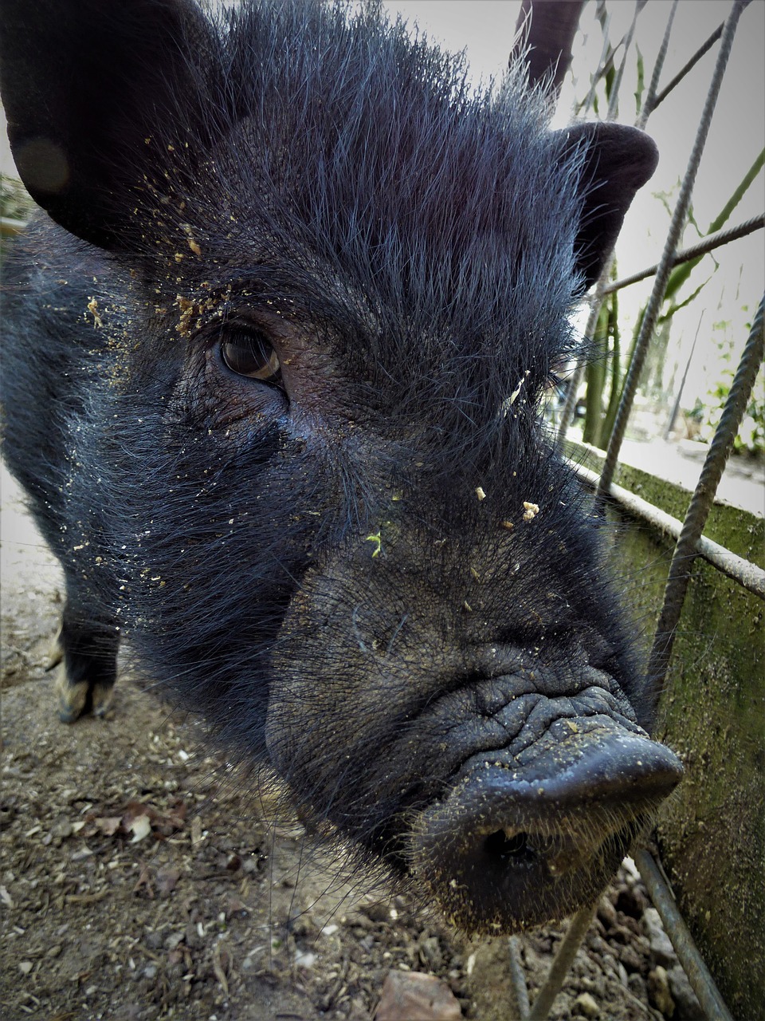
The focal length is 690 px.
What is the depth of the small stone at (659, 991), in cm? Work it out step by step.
Edge pixels: (656, 966), (669, 1018)
Physical span ≈ 2.8 cm
Apparent span = √((669 - 656)² + (1018 - 966)²) = 54 px
Distance from the camera = focal length × physical span / apparent span = 690 × 2.8 / 54 = 35.8 cm
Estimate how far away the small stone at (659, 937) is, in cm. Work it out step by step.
Edge pixels: (645, 909), (670, 967)
Physical span ≈ 3.6 cm
Apparent span = √((670 - 645)² + (967 - 909)²) = 63 px
Distance from the camera = focal length × physical span / apparent span = 690 × 3.6 / 63 = 39.4 cm
